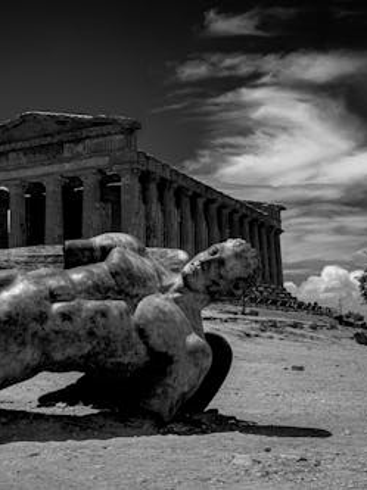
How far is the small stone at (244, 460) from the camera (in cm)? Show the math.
Opposite edges: (231, 459), (254, 461)
Physical size: about 15.1 cm
Size in pixels = sqrt((254 - 231)^2 + (461 - 459)^2) = 23 px
Focal length: about 610 px
Depth = focal length * physical size / size in pixels = 610 * 15.1 / 23 = 400.5 cm
